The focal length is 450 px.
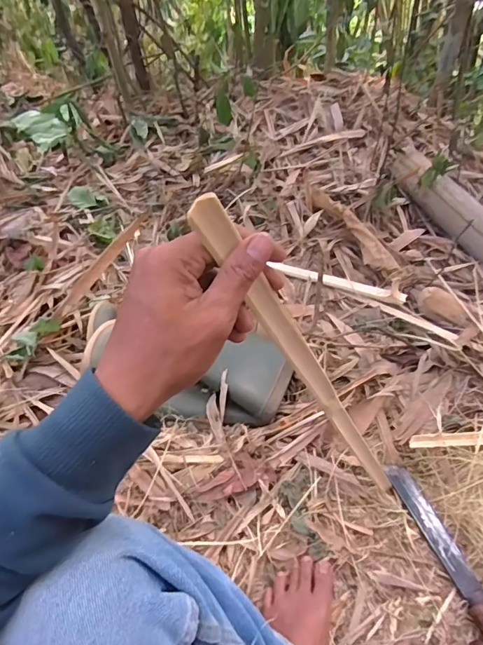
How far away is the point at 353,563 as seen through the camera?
642mm

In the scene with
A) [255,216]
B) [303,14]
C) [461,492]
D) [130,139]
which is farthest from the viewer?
[303,14]

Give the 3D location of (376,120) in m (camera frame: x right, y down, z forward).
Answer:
(0.381, -0.566, 1.255)

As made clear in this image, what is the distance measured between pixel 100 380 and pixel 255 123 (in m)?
1.24

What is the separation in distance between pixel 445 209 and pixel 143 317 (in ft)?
3.35

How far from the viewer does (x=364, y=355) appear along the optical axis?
2.796ft

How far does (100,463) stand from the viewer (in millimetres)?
248

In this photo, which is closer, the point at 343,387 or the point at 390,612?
the point at 390,612

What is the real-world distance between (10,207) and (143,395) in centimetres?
123.8

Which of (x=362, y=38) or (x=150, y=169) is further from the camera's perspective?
(x=362, y=38)

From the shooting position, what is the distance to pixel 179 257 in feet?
0.82

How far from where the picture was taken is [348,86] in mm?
1456

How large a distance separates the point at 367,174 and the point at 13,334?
3.000 feet

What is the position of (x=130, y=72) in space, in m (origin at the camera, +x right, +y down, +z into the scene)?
(-0.400, -0.899, 1.606)

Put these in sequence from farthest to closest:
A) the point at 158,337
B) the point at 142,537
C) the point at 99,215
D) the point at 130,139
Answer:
the point at 130,139
the point at 99,215
the point at 142,537
the point at 158,337

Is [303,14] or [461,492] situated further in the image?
[303,14]

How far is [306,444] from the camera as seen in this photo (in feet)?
2.43

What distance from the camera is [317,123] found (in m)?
1.27

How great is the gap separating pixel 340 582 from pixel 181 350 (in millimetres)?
550

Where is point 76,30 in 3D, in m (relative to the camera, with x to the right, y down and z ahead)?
(-0.680, -1.203, 1.840)

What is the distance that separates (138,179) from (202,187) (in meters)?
0.22

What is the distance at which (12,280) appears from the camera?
106.0 centimetres

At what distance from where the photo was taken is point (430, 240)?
3.479 feet
